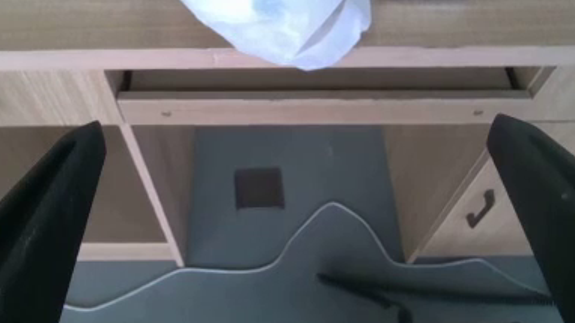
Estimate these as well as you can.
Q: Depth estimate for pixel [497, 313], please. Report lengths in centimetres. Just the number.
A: 109.2
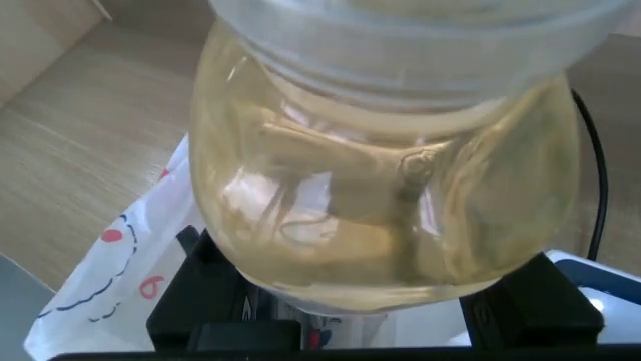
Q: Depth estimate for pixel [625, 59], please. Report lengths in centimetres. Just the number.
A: 34.2
